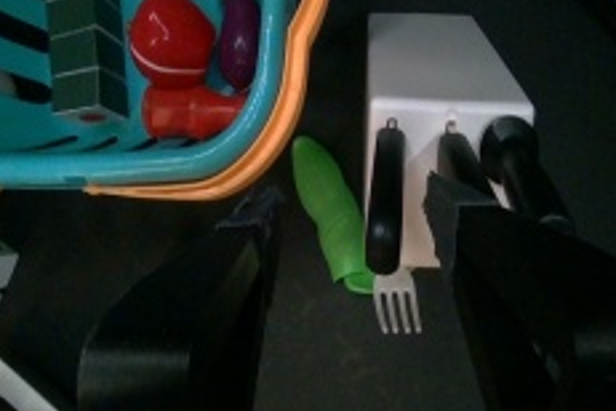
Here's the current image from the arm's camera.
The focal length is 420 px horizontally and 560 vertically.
1. Swinging the camera right or left would put the white knife block at [430, 76] closer to the centre of view. Which is it?
right
2. If the white knife block at [430, 76] were dragged vertically to the bottom of the photo, would the bottom-right quarter contain it?
yes
3. With a gradient filter shading the lower part of the frame, which of the black handle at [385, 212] or the white knife block at [430, 76] receives heavier shading?
the black handle
